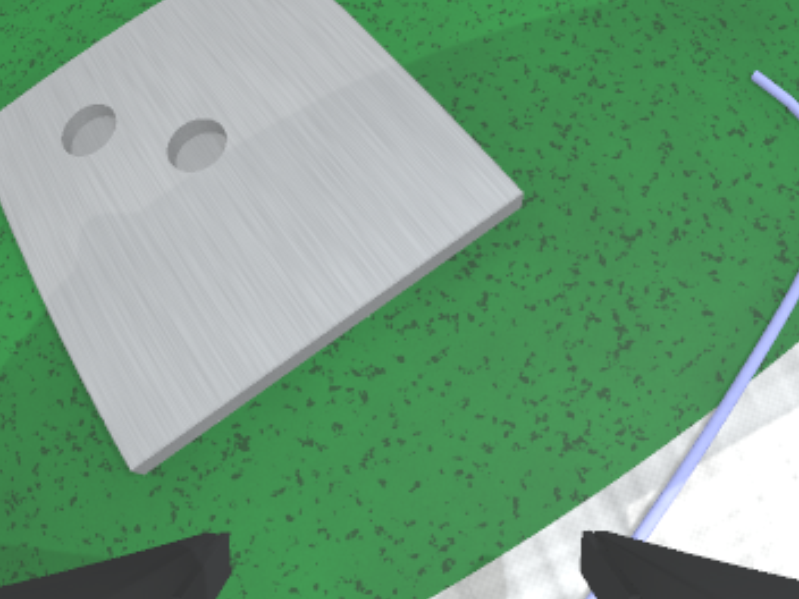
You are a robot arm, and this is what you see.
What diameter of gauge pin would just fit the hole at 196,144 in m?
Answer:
0.017
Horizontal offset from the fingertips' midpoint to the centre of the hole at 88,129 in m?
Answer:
0.142
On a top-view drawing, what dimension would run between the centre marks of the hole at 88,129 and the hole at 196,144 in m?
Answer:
0.036
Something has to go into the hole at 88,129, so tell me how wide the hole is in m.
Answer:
0.018
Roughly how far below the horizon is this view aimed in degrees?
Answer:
69
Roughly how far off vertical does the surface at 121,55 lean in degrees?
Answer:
90
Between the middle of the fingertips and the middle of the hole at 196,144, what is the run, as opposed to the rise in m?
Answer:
0.116
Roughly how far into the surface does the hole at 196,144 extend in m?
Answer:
0.007
